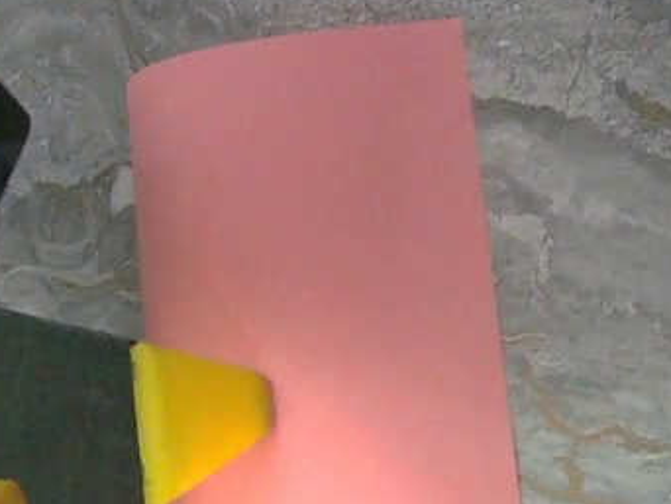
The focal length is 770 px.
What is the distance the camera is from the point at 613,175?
17.0cm

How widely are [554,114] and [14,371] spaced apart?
0.13 metres

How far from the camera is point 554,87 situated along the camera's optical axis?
18.0 cm

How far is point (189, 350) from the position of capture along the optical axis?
23.7 cm

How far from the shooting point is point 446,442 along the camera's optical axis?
194 millimetres

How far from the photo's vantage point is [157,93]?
0.856 ft

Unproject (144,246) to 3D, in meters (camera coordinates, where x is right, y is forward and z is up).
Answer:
(-0.065, 0.266, 0.002)

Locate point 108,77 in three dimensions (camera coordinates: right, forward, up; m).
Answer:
(-0.088, 0.303, 0.069)

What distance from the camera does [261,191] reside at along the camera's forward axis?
218mm

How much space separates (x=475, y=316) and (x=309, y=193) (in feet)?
0.18

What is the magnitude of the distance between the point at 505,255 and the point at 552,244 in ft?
0.04

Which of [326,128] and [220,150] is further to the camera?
[220,150]

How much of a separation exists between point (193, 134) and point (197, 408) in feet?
0.33

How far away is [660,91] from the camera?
163mm

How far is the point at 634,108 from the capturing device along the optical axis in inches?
6.58

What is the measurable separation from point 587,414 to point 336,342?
70 millimetres

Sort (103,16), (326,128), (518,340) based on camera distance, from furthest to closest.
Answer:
(103,16) → (326,128) → (518,340)

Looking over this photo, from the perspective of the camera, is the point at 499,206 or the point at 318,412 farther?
the point at 318,412

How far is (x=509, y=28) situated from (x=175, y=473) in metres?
0.13

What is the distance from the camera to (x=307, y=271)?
0.708ft

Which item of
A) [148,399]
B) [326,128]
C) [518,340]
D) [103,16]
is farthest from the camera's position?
[103,16]

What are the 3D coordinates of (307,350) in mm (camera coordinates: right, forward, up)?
(-8, 215, -27)

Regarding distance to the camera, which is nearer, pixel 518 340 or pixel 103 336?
pixel 103 336
